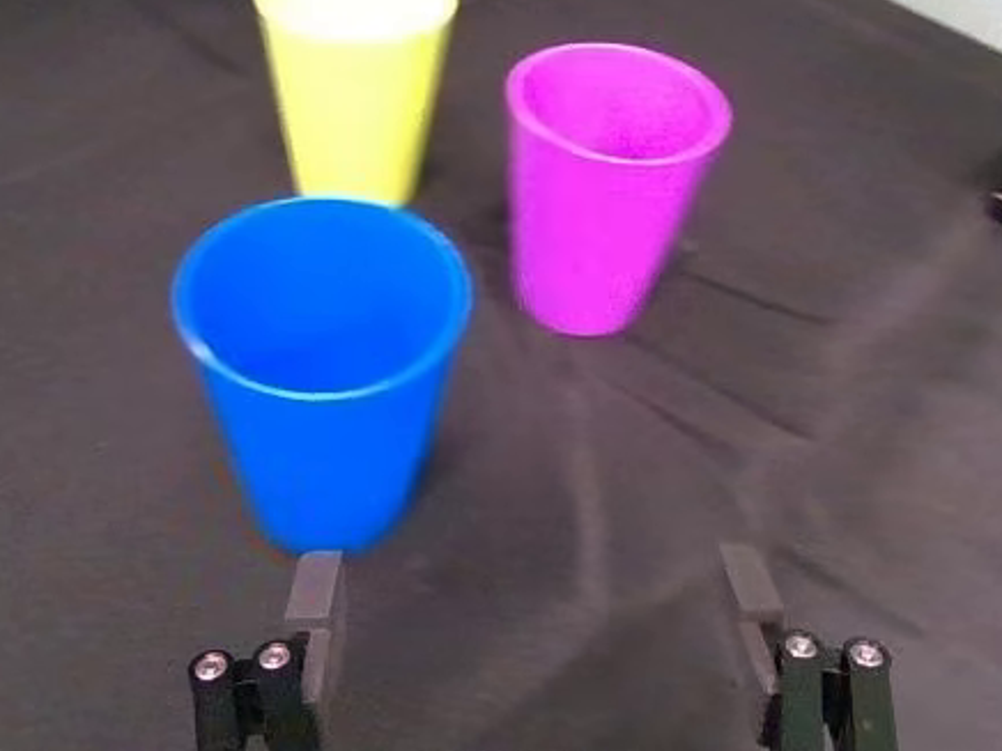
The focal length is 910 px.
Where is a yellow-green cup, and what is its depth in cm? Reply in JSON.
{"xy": [357, 70], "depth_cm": 28.6}
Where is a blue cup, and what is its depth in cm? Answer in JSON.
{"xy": [322, 359], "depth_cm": 26.1}
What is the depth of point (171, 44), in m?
0.421
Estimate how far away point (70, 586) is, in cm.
23.4
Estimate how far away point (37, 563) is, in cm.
23.7
